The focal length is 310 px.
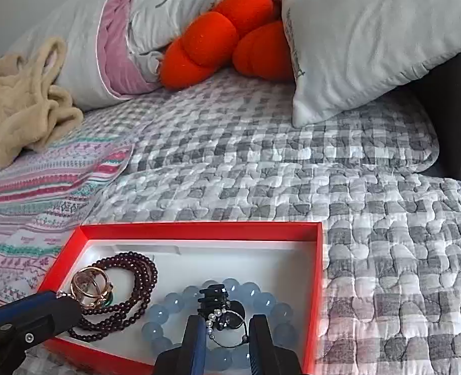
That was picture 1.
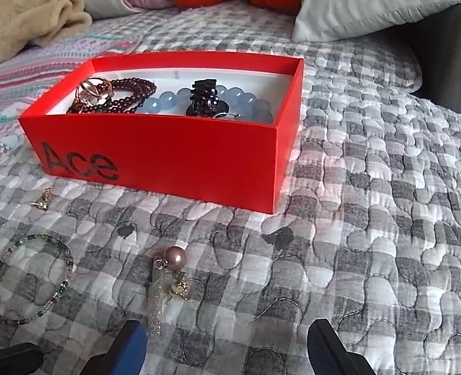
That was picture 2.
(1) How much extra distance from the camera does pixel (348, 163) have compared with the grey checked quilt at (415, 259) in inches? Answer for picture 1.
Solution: 5.8 inches.
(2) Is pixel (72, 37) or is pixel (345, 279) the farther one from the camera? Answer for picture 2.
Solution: Pixel (72, 37).
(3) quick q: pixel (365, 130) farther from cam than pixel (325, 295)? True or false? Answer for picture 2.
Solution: True.
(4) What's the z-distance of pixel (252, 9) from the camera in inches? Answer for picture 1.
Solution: 23.6 inches.
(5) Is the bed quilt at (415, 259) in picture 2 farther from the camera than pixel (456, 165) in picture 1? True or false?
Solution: False.
